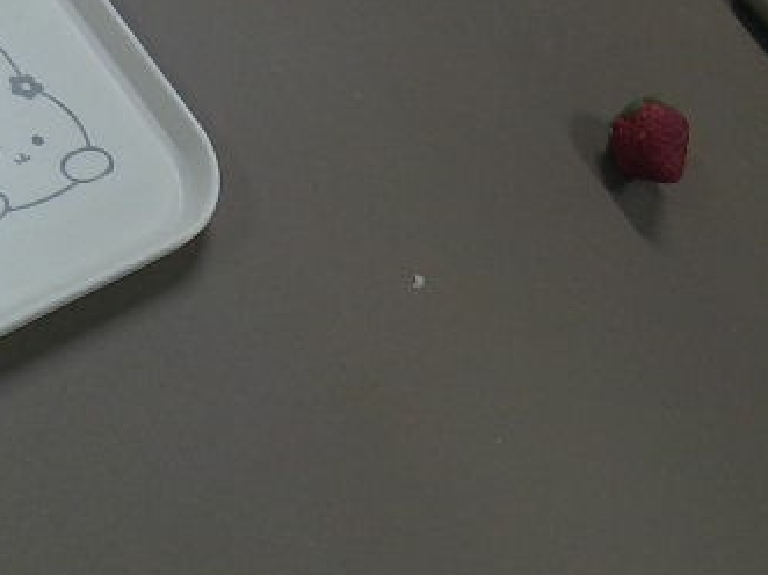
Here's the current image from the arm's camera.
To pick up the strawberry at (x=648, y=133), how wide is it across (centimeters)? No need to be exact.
About 3 cm.

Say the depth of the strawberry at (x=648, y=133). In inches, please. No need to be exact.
Looks like 17 in.

